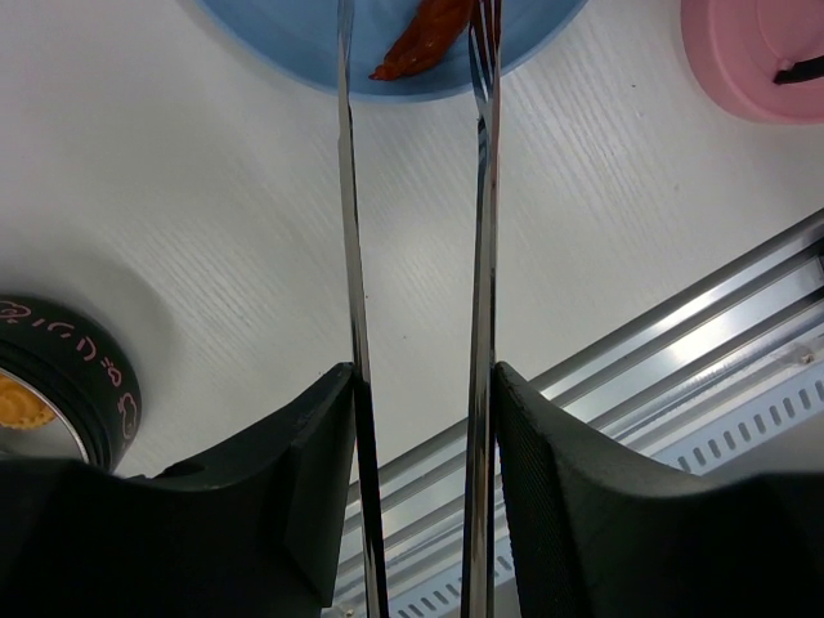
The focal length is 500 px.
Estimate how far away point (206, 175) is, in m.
0.244
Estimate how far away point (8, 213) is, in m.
0.242
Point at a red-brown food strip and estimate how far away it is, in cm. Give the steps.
Position in the image: (419, 40)
Opposite edges: (407, 28), (445, 54)
Size in the image = √((445 - 407)² + (54 - 28)²) = 46 px
Physical size ≈ 1.9 cm
Distance from the camera = focal length × physical size / size in the image = 500 × 1.9 / 46 = 20.7 cm
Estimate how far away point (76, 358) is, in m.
0.235
